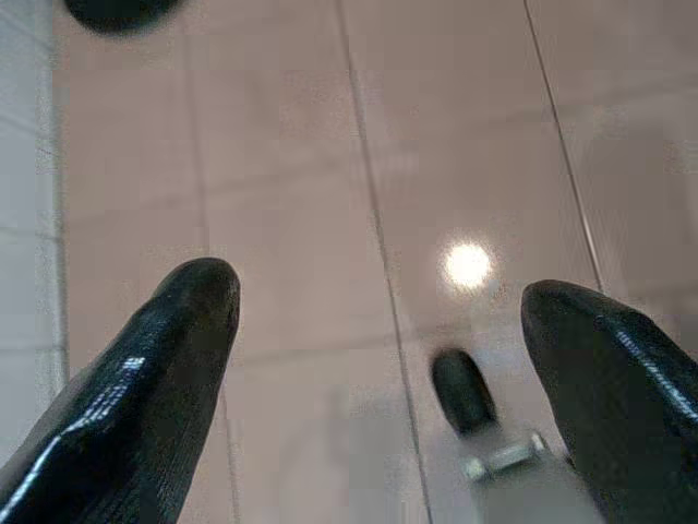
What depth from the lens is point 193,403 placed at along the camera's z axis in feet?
0.24

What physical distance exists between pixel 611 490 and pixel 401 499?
65.6cm

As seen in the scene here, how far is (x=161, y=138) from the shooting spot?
2.675 ft

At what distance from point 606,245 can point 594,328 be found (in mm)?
645

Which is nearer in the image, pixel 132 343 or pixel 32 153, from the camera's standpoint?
pixel 132 343

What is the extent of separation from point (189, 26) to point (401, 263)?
2.013 ft

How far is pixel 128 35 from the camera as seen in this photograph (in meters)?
0.86

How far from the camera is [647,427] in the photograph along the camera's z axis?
63 mm

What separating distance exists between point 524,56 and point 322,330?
0.53 meters

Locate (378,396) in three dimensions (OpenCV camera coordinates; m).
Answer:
(0.036, 0.207, 0.674)

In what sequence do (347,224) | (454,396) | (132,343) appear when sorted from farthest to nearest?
(347,224)
(454,396)
(132,343)

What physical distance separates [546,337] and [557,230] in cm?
61.7

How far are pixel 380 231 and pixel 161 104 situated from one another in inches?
19.22

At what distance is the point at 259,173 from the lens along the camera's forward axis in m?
0.76

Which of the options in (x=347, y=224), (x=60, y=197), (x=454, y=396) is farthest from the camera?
(x=60, y=197)

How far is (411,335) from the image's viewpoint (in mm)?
674

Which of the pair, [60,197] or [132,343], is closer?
[132,343]

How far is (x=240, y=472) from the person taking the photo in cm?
69.0

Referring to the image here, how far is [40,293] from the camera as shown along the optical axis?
75.4cm

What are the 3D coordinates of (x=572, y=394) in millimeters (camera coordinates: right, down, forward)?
(40, 25, 82)

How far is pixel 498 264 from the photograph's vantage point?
0.66 m

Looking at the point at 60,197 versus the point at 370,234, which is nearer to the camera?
the point at 370,234

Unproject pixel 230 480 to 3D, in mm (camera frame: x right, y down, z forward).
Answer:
(-195, 345, 691)
